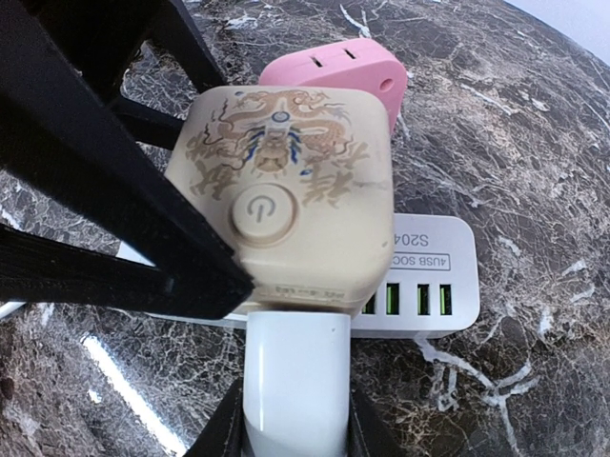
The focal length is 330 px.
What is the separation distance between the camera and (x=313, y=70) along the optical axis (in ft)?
0.299

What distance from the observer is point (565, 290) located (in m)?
0.137

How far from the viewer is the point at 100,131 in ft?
0.121

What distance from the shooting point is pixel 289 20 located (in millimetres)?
246

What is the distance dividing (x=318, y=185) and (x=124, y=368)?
148mm

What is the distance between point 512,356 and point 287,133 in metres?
0.149

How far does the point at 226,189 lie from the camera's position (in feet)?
0.213

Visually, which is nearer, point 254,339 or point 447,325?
point 254,339

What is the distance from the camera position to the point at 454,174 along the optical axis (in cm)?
17.1

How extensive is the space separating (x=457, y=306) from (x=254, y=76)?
0.197 metres

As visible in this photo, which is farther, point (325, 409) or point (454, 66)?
point (454, 66)

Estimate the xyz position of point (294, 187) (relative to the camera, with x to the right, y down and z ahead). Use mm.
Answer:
(0, -8, 64)

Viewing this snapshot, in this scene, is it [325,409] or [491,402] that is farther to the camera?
[491,402]

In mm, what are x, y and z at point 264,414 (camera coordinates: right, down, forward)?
(-7, 42, 66)

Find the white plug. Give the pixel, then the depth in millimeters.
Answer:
(291, 381), 68 millimeters

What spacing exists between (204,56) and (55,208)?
0.560 feet

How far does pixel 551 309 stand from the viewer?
135 mm

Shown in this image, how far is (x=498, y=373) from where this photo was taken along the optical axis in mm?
127
